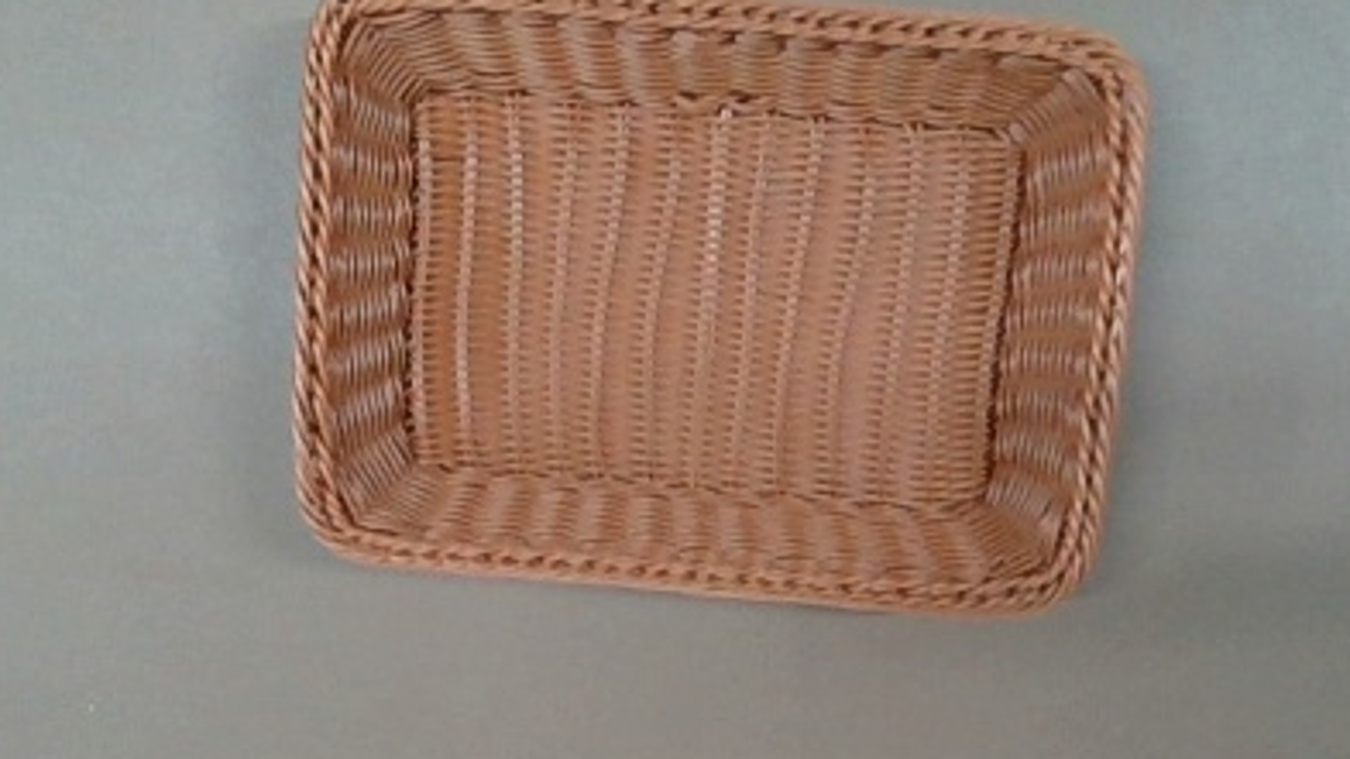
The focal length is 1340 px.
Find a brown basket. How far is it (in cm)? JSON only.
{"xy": [709, 293], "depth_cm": 61.5}
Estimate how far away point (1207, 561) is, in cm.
63.6
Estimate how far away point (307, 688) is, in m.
0.649
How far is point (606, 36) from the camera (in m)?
0.557
